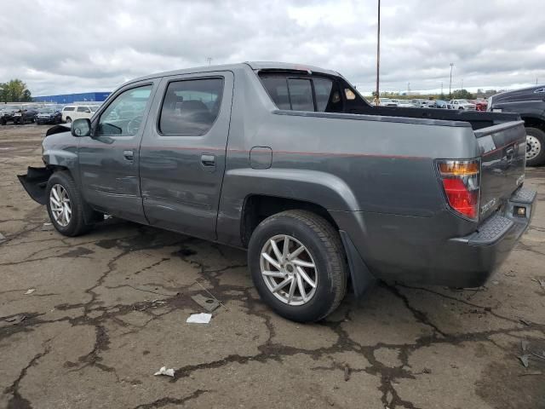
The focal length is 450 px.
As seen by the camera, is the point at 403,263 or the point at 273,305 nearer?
the point at 403,263

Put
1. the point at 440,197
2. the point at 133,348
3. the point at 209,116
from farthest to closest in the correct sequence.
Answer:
the point at 209,116, the point at 133,348, the point at 440,197

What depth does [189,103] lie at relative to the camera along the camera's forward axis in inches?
148

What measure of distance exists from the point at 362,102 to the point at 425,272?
7.92 feet

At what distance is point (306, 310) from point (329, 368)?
47 cm

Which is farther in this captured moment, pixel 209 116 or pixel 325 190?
pixel 209 116

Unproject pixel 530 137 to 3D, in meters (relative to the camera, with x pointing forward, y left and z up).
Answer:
(9.39, -5.41, 1.40)

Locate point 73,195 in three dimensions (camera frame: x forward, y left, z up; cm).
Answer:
(491, 218, 10)

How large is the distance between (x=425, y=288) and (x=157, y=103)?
2822mm

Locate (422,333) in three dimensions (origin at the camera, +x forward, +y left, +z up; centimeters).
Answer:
(307, -103, -88)

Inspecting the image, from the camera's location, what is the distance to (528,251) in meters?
4.61

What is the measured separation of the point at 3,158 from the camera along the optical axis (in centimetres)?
1379

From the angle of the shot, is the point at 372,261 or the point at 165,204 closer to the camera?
the point at 372,261

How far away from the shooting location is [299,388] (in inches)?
97.2

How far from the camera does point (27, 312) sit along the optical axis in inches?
134

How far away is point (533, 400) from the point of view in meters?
2.36

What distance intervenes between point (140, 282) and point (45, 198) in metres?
2.43

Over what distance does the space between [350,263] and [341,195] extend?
446 mm

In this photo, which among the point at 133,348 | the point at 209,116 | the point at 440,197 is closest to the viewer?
the point at 440,197

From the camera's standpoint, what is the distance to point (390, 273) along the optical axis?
2.77 metres

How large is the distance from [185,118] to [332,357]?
2.22m

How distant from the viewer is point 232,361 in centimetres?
273

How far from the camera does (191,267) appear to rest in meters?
4.29
